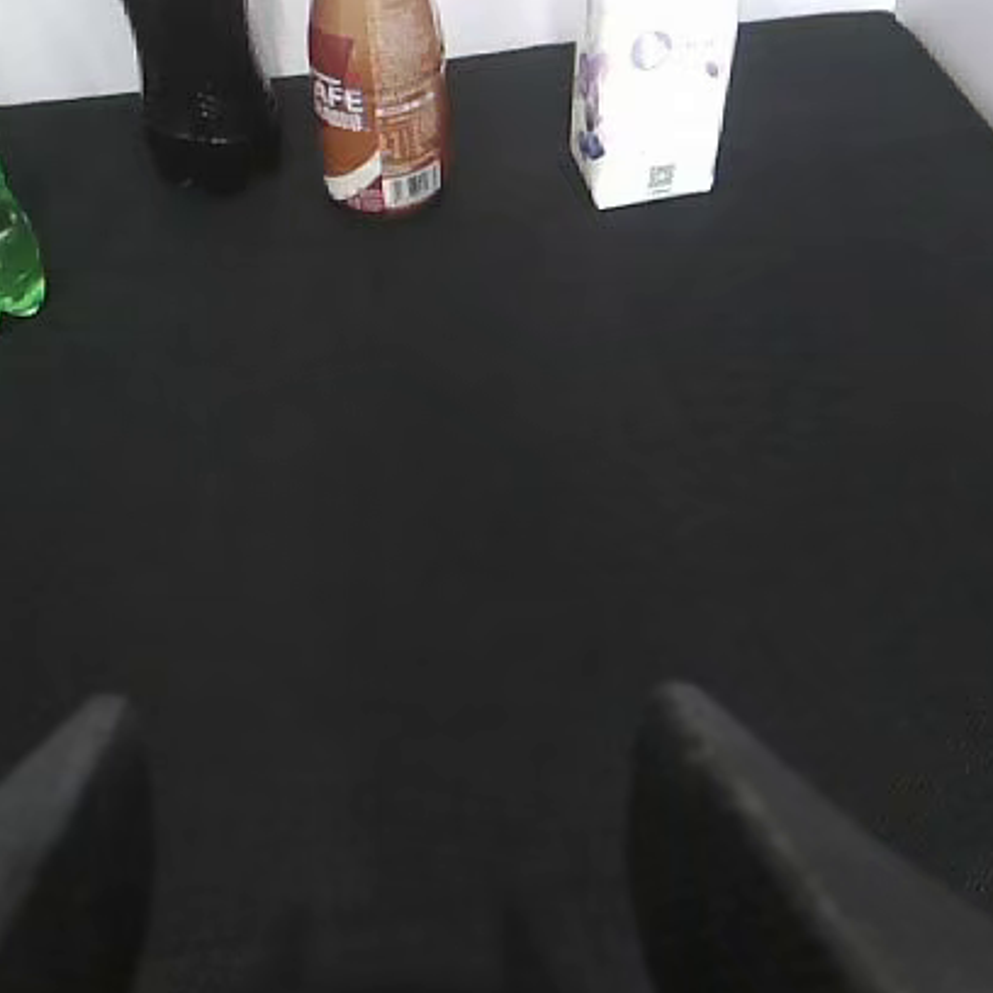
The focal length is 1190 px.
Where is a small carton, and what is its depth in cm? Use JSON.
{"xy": [651, 96], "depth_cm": 46.0}
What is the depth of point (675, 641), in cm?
35.6
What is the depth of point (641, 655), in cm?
35.4
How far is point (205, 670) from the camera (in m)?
0.36
